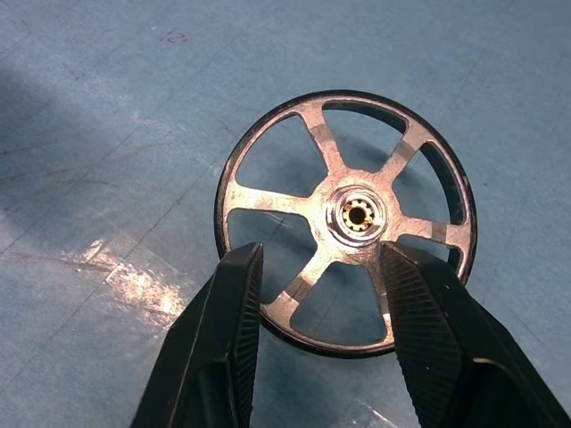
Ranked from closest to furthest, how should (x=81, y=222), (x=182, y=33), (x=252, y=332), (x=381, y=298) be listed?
(x=252, y=332), (x=381, y=298), (x=81, y=222), (x=182, y=33)

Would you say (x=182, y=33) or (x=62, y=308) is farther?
(x=182, y=33)

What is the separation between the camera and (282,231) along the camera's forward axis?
0.140m

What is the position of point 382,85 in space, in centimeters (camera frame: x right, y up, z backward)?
(5.1, 6.7, -18.1)

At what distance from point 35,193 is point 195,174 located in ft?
0.207

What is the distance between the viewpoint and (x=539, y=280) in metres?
0.141

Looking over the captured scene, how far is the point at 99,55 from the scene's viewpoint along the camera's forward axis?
0.172 meters

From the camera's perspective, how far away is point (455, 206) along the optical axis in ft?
0.358

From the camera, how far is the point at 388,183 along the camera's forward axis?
11.2 centimetres

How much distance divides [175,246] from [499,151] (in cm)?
15.5

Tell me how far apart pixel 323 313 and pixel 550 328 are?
8.8 cm

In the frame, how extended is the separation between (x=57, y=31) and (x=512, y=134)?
0.235 m

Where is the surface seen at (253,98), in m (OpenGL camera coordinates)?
(-0.014, 0.056, -0.169)

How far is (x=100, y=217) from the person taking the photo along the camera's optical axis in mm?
136

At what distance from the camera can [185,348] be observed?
0.061m

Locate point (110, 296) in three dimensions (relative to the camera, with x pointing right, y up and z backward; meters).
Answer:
(-0.061, -0.029, -0.124)

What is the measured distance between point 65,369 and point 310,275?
84 millimetres

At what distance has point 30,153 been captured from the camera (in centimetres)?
14.6

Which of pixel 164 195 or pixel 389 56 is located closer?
pixel 164 195

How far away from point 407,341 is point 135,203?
0.110 meters

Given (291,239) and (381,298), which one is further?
(291,239)

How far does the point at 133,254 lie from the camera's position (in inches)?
5.16

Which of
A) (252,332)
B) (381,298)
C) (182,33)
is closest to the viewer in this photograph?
(252,332)
